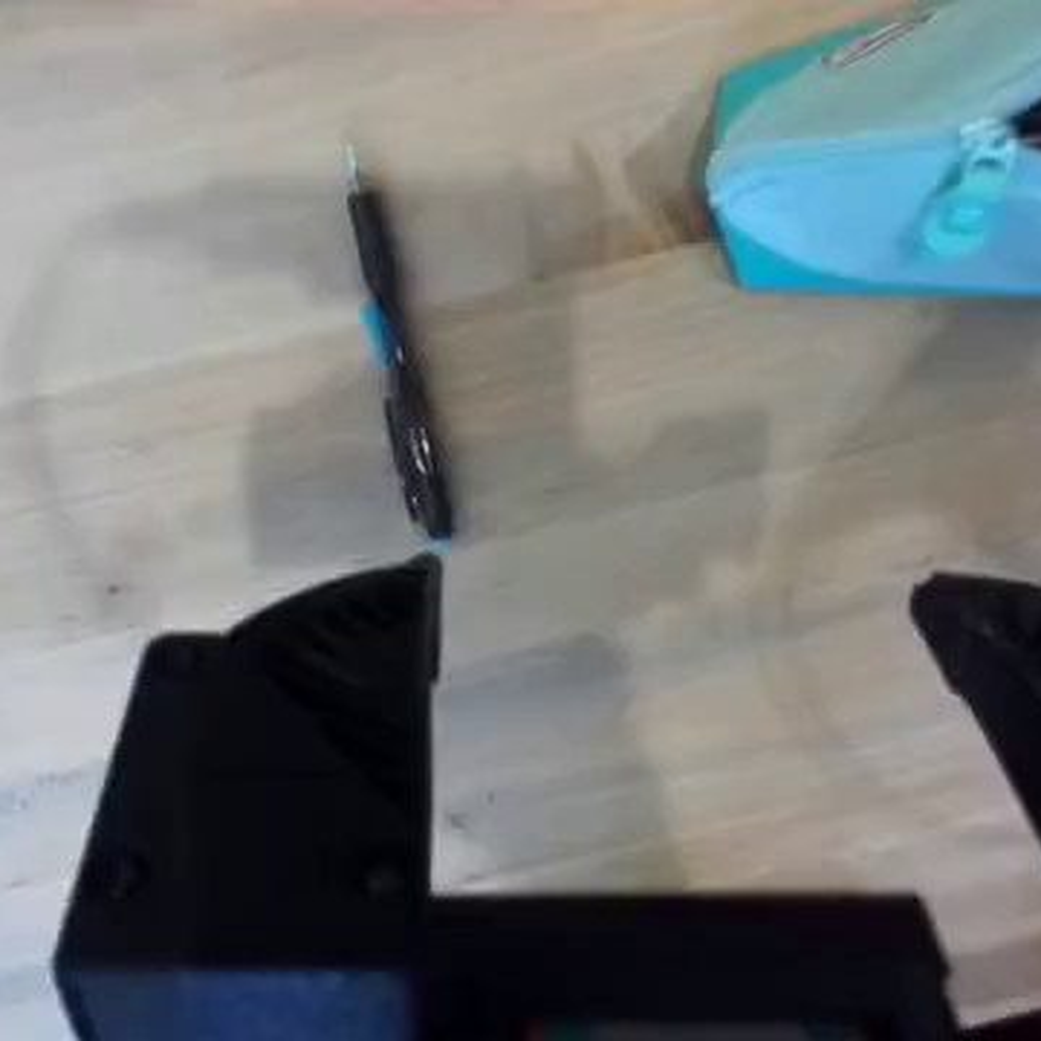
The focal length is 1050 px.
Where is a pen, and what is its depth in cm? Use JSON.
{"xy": [383, 316], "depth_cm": 38.7}
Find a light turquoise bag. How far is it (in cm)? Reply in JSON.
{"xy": [886, 192], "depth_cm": 32.0}
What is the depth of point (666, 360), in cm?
40.3
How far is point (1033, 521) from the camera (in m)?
0.422
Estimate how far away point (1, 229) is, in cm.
38.0
